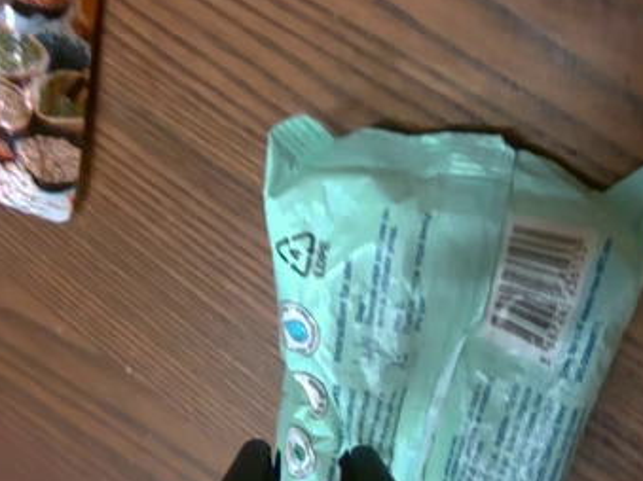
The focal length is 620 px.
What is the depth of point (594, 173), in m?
0.125
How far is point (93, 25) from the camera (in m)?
0.165
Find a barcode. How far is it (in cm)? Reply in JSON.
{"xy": [543, 266], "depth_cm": 11.7}
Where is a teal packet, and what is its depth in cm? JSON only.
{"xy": [461, 264], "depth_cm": 12.2}
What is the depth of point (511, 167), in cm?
12.6
